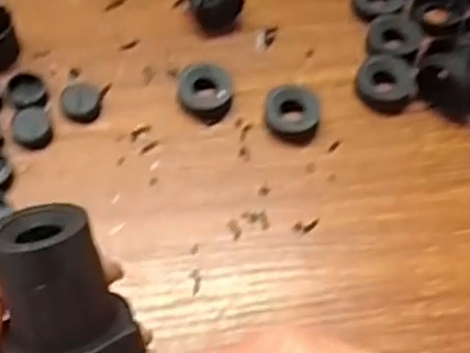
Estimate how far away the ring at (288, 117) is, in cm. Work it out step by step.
Endpoints: (294, 85), (294, 143)
Physical size ≈ 3.0 cm
Size in the image = 143 − 85 = 58 px
Focal length ≈ 720 px
Distance = focal length × physical size ÷ size in the image = 720 × 3.0 ÷ 58 = 37.2 cm
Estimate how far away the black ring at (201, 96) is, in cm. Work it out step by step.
Endpoints: (206, 63), (206, 122)
Physical size ≈ 3.1 cm
Size in the image = 122 − 63 = 59 px
Distance = focal length × physical size ÷ size in the image = 720 × 3.1 ÷ 59 = 37.8 cm
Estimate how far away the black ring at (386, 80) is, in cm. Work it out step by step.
Endpoints: (354, 84), (416, 84)
Physical size ≈ 3.3 cm
Size in the image = 416 − 354 = 62 px
Distance = focal length × physical size ÷ size in the image = 720 × 3.3 ÷ 62 = 38.3 cm
